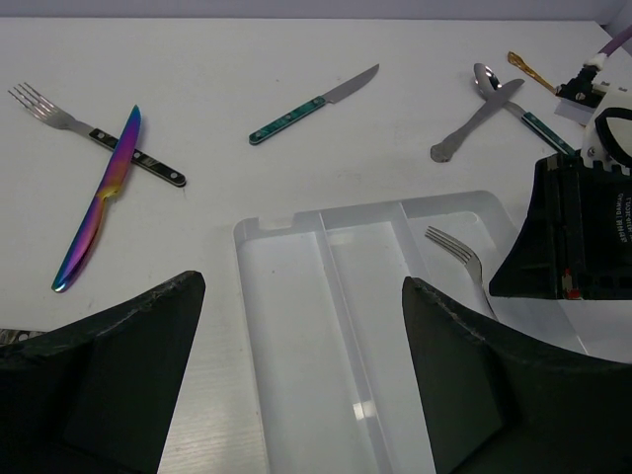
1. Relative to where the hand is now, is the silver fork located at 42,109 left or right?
left
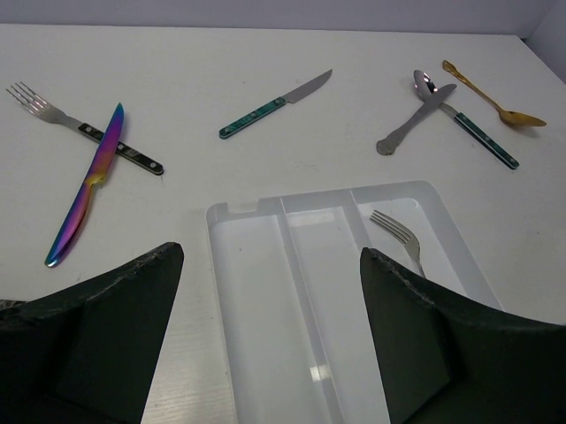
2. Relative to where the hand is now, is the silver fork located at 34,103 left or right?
left
